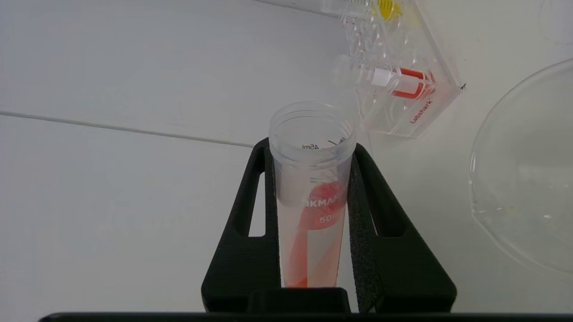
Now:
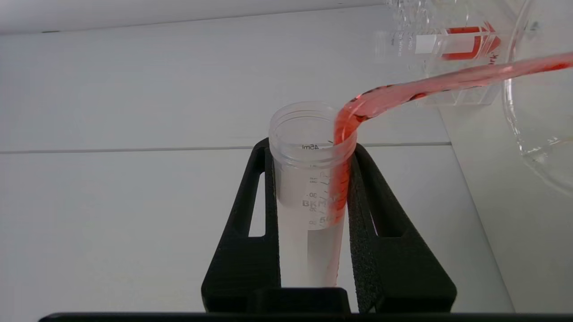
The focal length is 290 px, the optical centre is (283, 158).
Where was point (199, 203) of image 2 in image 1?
[120, 194]
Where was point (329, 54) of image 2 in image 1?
[277, 54]
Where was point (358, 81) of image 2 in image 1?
[303, 88]
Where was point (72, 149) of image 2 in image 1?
out of view
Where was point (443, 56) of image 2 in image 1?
[393, 92]
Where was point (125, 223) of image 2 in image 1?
[15, 209]
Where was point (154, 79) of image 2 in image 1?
[71, 33]
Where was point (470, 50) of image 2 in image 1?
[413, 92]
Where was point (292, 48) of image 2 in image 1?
[241, 39]
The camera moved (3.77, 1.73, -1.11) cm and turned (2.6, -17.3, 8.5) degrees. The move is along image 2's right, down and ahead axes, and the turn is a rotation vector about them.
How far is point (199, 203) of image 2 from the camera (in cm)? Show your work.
Match in image 1: (120, 194)
Lens distortion: small
Without the rotation = (120, 194) rotated by (-2.6, 17.3, -8.5) degrees = (227, 218)
Parallax in x = 227 − 199 = 28 px
Pixels from centre = 227 − 283 = -56 px
Depth = (focal length × move right − pixels from centre × move ahead) ÷ parallax = (290 × 3.77 − (-56) × (-1.11)) ÷ 28 = (1093.3 − 62.16) ÷ 28 = 1031.14 ÷ 28 = 36.8 cm
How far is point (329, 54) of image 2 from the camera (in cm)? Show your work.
Match in image 1: (277, 54)
Lens distortion: small
Without the rotation = (277, 54) rotated by (-2.6, 17.3, -8.5) degrees = (351, 61)
Parallax in x = 351 − 329 = 22 px
Pixels from centre = 351 − 283 = 68 px
Depth = (focal length × move right − pixels from centre × move ahead) ÷ parallax = (290 × 3.77 − 68 × (-1.11)) ÷ 22 = (1093.3 − (-75.48)) ÷ 22 = 1168.78 ÷ 22 = 53.1 cm
